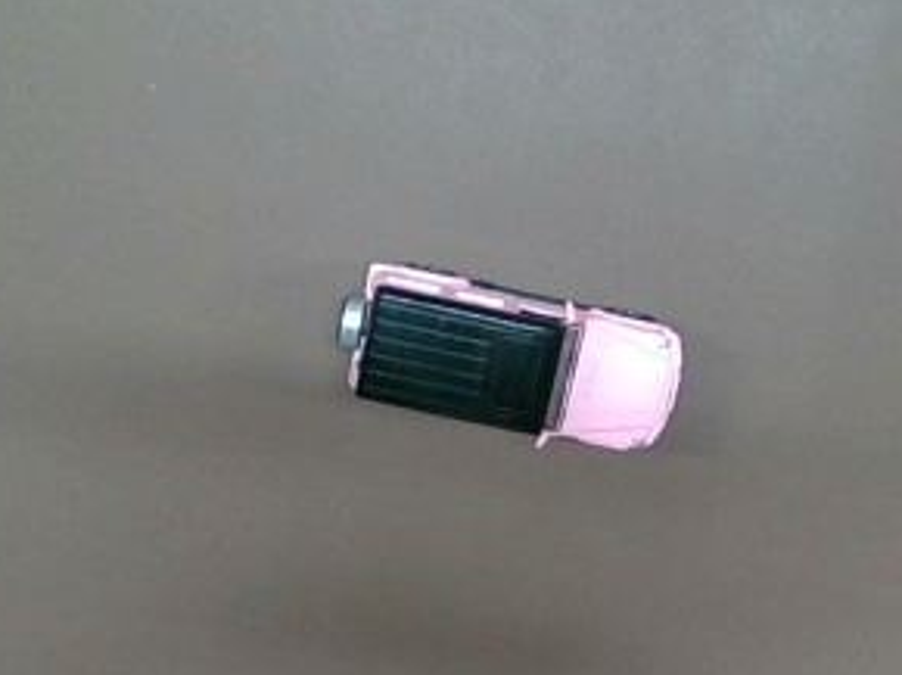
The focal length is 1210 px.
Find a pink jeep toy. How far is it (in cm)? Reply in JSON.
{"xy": [449, 343], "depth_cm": 43.5}
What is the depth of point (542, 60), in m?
0.46
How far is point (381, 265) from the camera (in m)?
0.46
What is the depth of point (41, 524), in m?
0.51
